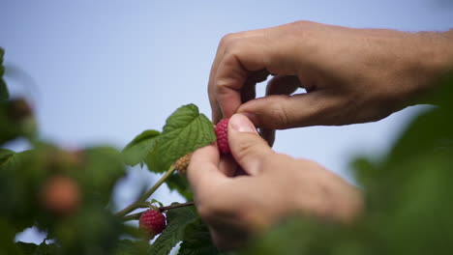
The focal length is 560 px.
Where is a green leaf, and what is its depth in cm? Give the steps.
Location: (180, 137)
Edges: (148, 168), (203, 115)
Apparent size = √((203 - 148)² + (168 - 115)²) = 76 px
Physical size ≈ 6.2 cm
Depth = focal length × physical size / apparent size = 560 × 6.2 / 76 = 45.7 cm
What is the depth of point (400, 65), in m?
0.508
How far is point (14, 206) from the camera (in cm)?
26.0
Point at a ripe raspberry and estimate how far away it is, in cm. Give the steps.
Location: (61, 195)
Edges: (47, 181), (74, 211)
Apparent size = √((74 - 47)² + (211 - 181)²) = 40 px
Physical size ≈ 1.8 cm
Depth = focal length × physical size / apparent size = 560 × 1.8 / 40 = 25.2 cm
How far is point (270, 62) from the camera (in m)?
0.500
